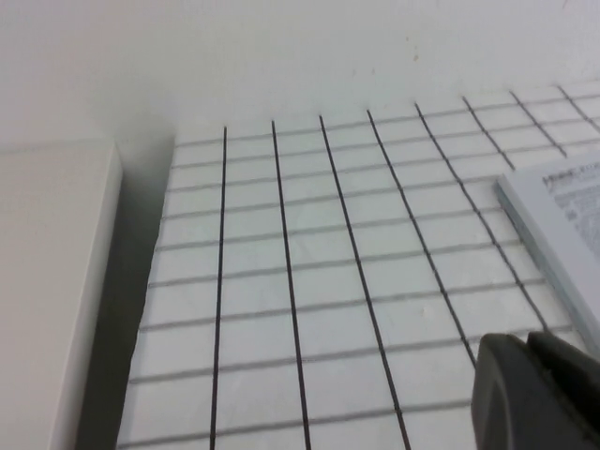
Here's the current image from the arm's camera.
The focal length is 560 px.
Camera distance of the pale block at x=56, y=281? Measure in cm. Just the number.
41.6
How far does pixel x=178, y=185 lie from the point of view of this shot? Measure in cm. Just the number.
50.9
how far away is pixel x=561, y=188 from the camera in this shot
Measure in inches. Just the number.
17.7
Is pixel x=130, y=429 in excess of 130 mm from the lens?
Yes
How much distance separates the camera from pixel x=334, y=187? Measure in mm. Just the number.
483
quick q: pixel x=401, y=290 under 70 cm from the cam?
Yes
